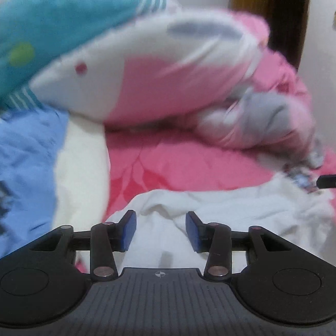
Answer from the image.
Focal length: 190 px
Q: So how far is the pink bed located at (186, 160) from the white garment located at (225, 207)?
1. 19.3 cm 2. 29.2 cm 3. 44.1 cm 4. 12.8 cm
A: 4
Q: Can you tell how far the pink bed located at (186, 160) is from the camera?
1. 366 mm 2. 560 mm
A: 1
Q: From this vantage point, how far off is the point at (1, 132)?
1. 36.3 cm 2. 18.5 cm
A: 2
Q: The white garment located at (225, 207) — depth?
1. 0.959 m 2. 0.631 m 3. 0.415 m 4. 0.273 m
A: 4
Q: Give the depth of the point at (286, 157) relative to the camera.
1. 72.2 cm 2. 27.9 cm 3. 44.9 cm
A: 3
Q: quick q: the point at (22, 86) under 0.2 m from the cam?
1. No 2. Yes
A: 1
